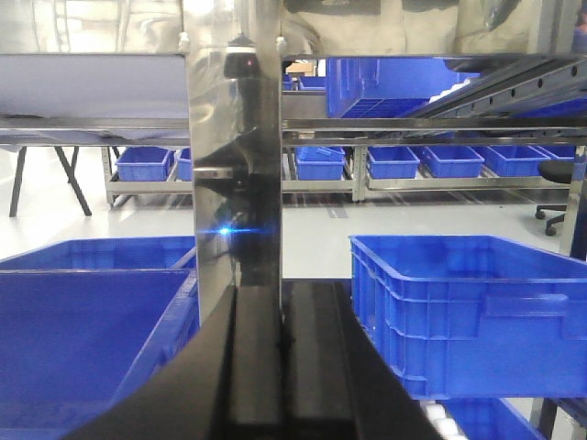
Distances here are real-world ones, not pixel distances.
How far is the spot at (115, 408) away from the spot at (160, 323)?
0.320 m
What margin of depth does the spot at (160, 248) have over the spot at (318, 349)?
0.832 m
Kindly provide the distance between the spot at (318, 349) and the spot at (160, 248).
0.874 m
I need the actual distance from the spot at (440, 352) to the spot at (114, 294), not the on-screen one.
0.399 m
